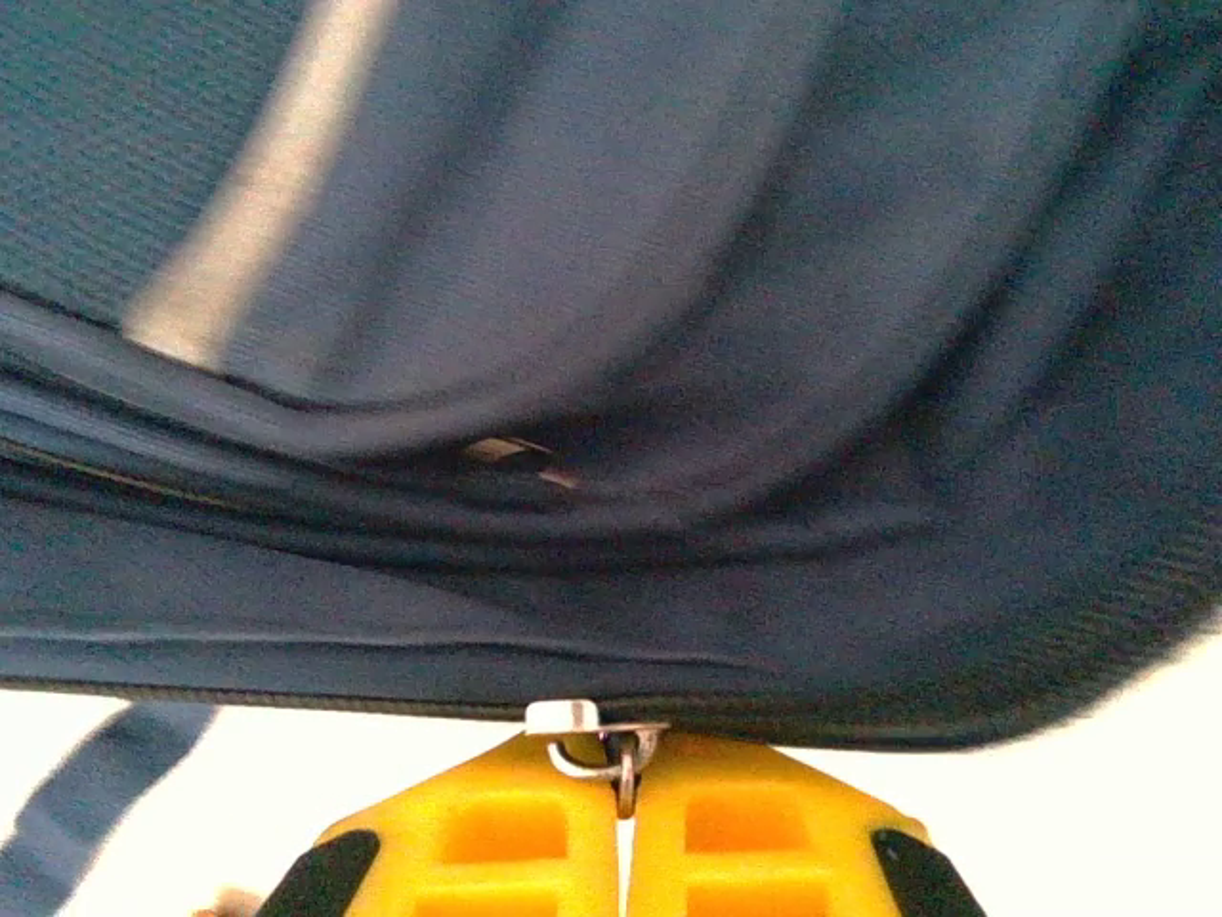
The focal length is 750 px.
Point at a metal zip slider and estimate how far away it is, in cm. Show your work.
Location: (631, 744)
Edges: (525, 723), (642, 770)
Apparent size = √((642 − 525)² + (770 − 723)²) = 126 px
Actual size ≈ 1.2 cm
Distance from the camera = focal length × actual size / apparent size = 750 × 1.2 / 126 = 7.1 cm
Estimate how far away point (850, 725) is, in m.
0.086
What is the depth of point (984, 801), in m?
0.156
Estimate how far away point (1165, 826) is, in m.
0.151
